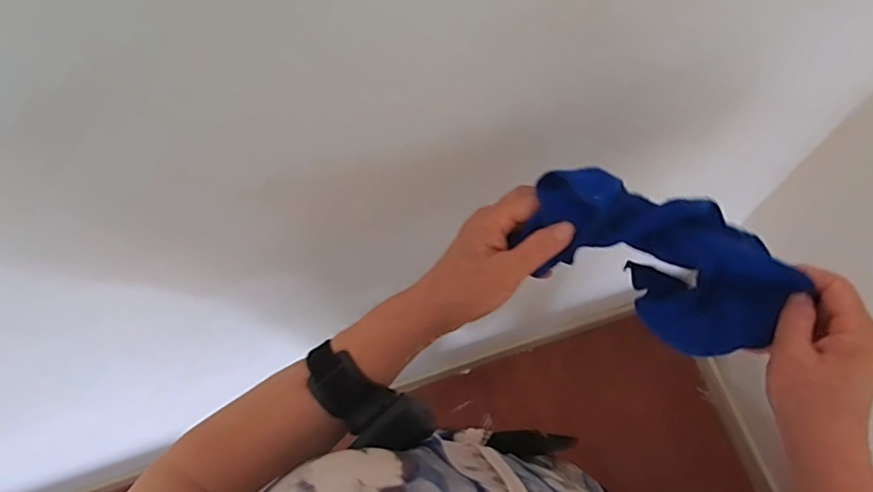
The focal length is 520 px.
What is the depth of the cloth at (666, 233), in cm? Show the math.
Endpoints: (535, 192), (778, 316)
Physical size ≈ 20.3 cm
Size in the image = sqrt((778 - 535)^2 + (316 - 192)^2) = 273 px
Depth = focal length * physical size / size in the image = 520 * 20.3 / 273 = 38.7 cm
